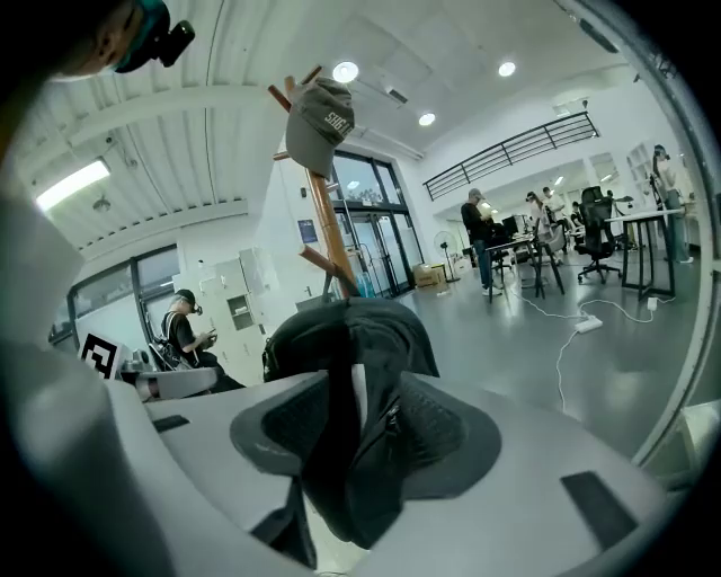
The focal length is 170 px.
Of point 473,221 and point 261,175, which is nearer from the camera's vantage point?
point 261,175

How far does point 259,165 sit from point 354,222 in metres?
2.652

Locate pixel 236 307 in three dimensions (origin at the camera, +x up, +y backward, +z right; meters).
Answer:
(-0.221, -1.837, -1.576)

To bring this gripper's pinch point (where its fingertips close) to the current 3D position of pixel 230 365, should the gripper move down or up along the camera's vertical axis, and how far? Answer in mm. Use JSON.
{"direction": "down", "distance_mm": 876}

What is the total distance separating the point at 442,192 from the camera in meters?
5.006

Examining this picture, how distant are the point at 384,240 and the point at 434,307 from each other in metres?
2.406

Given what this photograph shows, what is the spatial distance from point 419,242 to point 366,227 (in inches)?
77.97

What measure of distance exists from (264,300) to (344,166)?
4017 mm

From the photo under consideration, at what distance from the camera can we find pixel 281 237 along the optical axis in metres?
2.605

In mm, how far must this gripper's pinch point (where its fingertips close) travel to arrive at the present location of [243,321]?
2343

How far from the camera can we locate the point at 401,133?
13.109ft

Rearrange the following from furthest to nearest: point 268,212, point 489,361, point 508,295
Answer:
1. point 268,212
2. point 508,295
3. point 489,361

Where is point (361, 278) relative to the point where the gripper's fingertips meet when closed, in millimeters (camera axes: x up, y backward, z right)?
(206, -2389, -13)

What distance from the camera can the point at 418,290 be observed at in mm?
4499

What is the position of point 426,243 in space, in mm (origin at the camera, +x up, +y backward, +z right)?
(1404, -4995, 1978)

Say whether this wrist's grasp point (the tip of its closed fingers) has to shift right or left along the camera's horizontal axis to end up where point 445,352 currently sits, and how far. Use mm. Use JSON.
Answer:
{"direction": "right", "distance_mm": 777}

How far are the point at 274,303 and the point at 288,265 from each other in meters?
0.760

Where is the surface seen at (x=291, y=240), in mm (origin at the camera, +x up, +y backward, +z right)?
(825, -2701, -1204)

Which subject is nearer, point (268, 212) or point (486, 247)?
point (486, 247)

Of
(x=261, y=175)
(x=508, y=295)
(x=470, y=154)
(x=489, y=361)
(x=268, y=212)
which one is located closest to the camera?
(x=489, y=361)

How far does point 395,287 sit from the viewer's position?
14.711 ft

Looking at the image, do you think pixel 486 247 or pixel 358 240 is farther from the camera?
pixel 358 240

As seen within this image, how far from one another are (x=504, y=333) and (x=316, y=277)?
8.999 feet

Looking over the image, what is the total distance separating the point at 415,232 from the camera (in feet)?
17.025

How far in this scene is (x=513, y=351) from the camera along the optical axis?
1028 mm

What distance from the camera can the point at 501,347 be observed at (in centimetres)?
113.7

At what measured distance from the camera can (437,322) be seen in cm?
211.8
